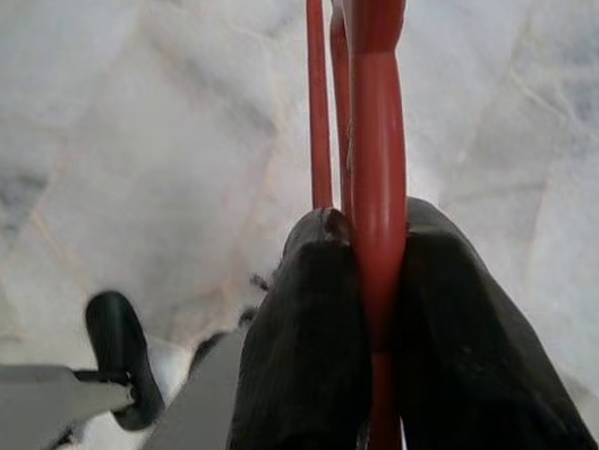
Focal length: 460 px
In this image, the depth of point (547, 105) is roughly 26 in.
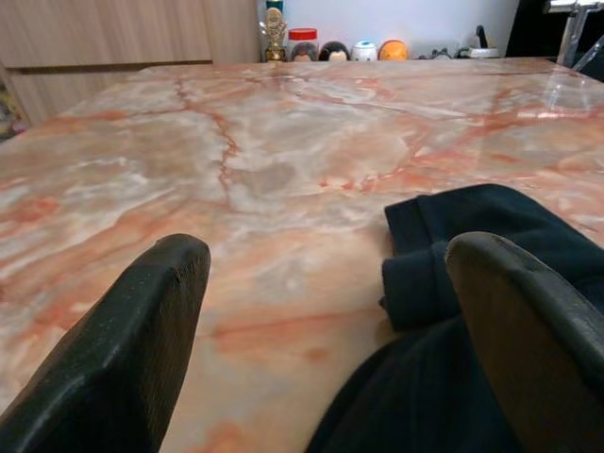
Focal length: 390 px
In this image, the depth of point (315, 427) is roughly 7 in.
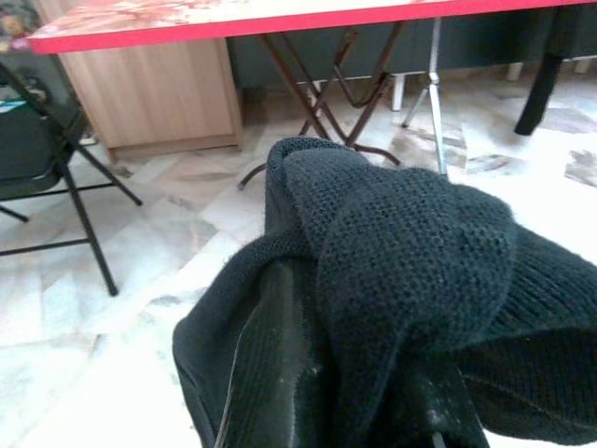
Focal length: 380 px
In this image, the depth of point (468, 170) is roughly 60 in.
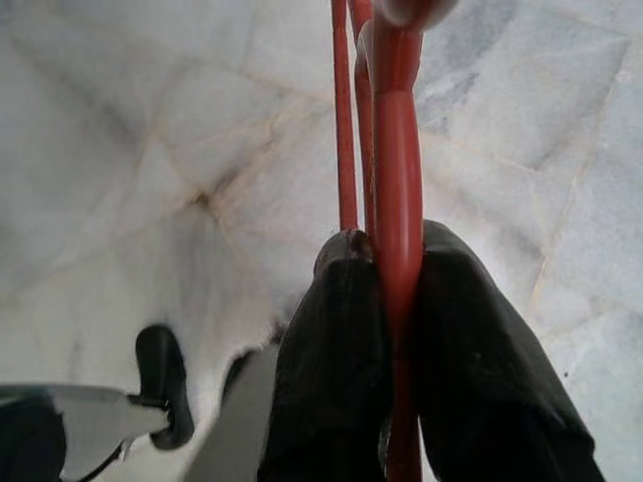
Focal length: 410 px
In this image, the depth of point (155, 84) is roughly 27 in.
